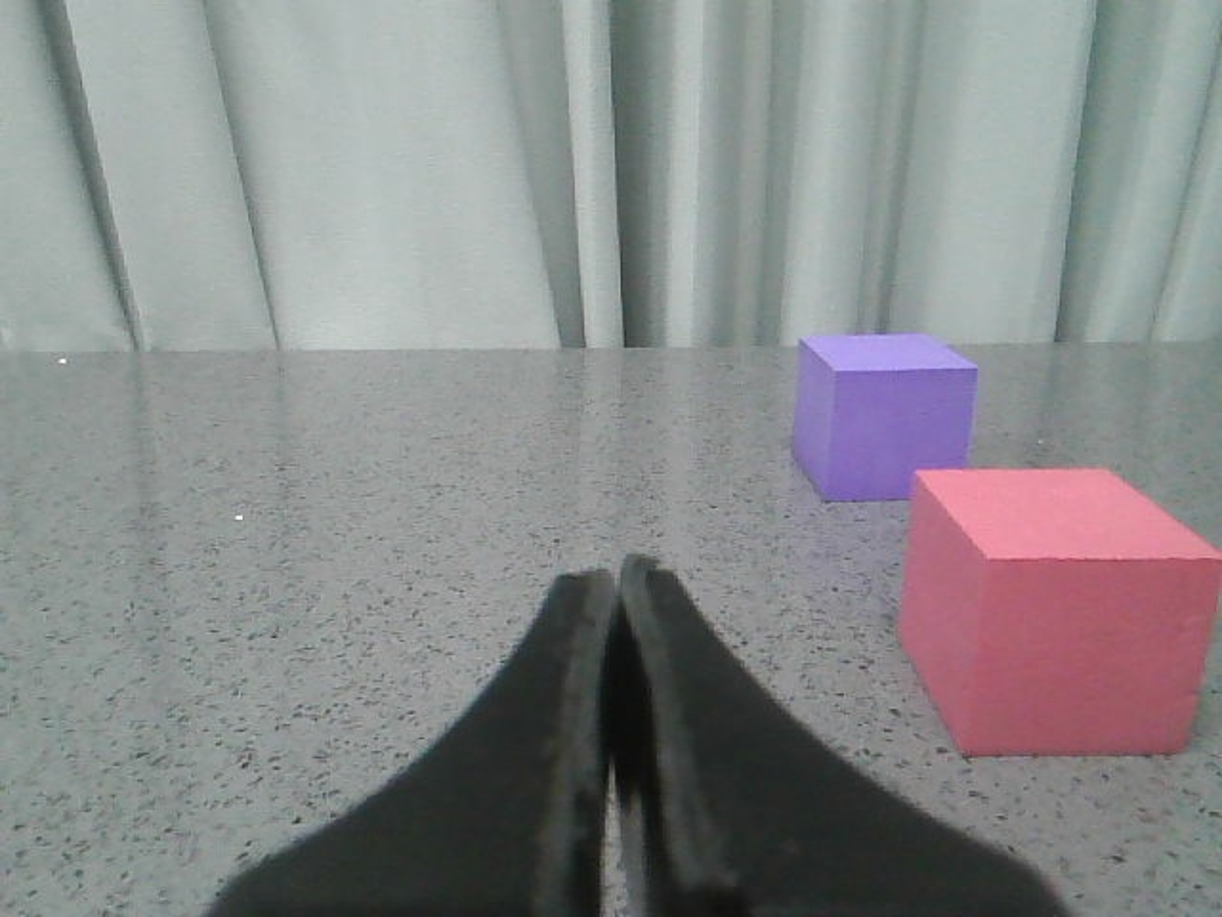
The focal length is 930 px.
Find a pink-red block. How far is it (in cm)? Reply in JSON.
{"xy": [1058, 606], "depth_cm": 23.7}
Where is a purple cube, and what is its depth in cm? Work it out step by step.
Pixel: (884, 400)
Opposite edges: (797, 417), (972, 417)
Apparent size = 972 - 797 = 175 px
Real size ≈ 7.9 cm
Depth = focal length * real size / apparent size = 930 * 7.9 / 175 = 42.0 cm
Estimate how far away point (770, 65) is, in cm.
63.5
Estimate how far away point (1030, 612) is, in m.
0.238
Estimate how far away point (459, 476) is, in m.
0.437
